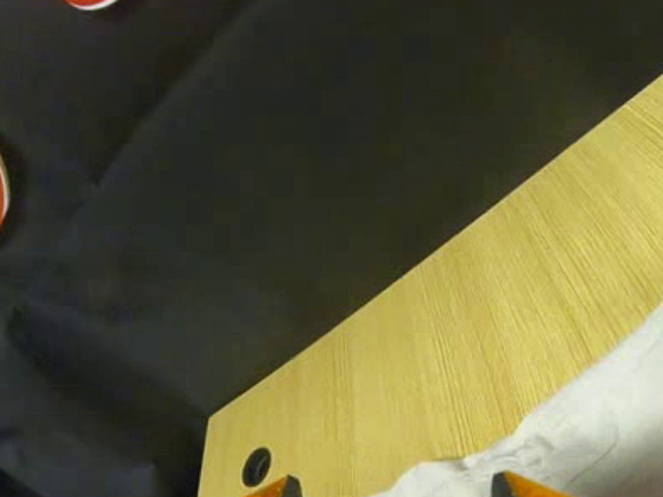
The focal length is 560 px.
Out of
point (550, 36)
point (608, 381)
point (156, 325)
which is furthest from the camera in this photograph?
point (156, 325)

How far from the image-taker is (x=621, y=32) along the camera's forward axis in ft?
1.151

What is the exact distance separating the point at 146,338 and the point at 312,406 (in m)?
0.235

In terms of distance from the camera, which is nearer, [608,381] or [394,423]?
[608,381]

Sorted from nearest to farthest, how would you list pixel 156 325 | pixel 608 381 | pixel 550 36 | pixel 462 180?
pixel 608 381, pixel 550 36, pixel 462 180, pixel 156 325

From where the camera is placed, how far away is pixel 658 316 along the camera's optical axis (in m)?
0.249

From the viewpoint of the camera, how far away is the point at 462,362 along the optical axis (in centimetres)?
35.0

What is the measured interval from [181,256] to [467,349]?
28.2 cm

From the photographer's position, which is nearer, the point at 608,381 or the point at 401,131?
the point at 608,381

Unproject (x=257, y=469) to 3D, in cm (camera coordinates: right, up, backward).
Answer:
(-7.2, -23.1, -46.0)

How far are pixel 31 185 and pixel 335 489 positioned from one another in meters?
0.371

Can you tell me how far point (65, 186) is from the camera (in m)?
0.412

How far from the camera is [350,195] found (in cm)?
45.6

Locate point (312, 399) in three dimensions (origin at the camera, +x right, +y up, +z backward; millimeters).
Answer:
(-19, -154, -467)

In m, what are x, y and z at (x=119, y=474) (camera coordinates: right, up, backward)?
(-0.320, -0.374, -0.691)

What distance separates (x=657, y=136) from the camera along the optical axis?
33.7 centimetres

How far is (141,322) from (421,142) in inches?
14.45

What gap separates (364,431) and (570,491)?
187 mm

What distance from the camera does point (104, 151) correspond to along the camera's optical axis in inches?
15.39

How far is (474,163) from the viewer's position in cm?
43.8

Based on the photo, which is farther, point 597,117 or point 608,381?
point 597,117

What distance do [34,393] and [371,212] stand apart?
0.547 m

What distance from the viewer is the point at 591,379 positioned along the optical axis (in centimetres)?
25.8
